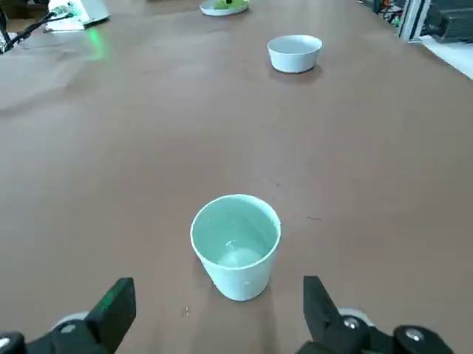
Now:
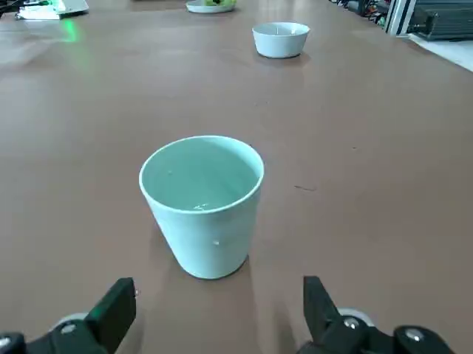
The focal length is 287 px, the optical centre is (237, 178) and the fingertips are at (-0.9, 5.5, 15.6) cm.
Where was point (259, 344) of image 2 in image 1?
[279, 351]
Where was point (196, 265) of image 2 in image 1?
[232, 293]
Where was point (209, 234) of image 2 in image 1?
[243, 278]
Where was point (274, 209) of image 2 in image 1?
[290, 239]
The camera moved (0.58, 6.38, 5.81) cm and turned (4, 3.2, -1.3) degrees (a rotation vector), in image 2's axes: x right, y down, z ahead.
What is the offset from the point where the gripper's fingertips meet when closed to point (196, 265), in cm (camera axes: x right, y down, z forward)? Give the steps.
In image 1: (232, 293)
Lens distortion: small
With the camera's turn undone = (232, 293) rotated by (-4, -3.2, 1.3) degrees = (213, 317)
Parallax in y = 317 - 265 = 52 px
Pixels from centre = 317 - 178 = 139 px
Depth = (focal length * move down - pixels from centre * move ahead) / parallax = (287 * 6.38 - 139 * 5.81) / 52 = (1831.06 - 807.59) / 52 = 1023.47 / 52 = 19.7 cm
Right of the camera = (x - centre x) * depth / focal length = (196 - 237) * 19.7 / 287 = -2.8 cm
Down from the camera = (y - centre y) * depth / focal length = (265 - 178) * 19.7 / 287 = 6.0 cm
Offset = (right, down, depth) - fingertips = (-2.8, 6.0, 19.7) - (-0.9, 5.5, 15.6) = (-1.9, 0.5, 4.1) cm
Between the fingers? no
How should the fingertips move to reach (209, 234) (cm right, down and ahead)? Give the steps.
In image 1: (243, 278)
Lens distortion: small
With the camera's turn undone = (243, 278) rotated by (-4, -3.2, 1.3) degrees = (224, 301)
Parallax in y = 301 - 234 = 67 px
Pixels from centre = 301 - 178 = 123 px
Depth = (focal length * move down - pixels from centre * move ahead) / parallax = (287 * 6.38 - 123 * 5.81) / 67 = (1831.06 - 714.63) / 67 = 1116.43 / 67 = 16.7 cm
Right of the camera = (x - centre x) * depth / focal length = (209 - 237) * 16.7 / 287 = -1.6 cm
Down from the camera = (y - centre y) * depth / focal length = (234 - 178) * 16.7 / 287 = 3.3 cm
Offset = (right, down, depth) - fingertips = (-1.6, 3.3, 16.7) - (-0.9, 5.5, 15.6) = (-0.7, -2.2, 1.1) cm
Between the fingers? no
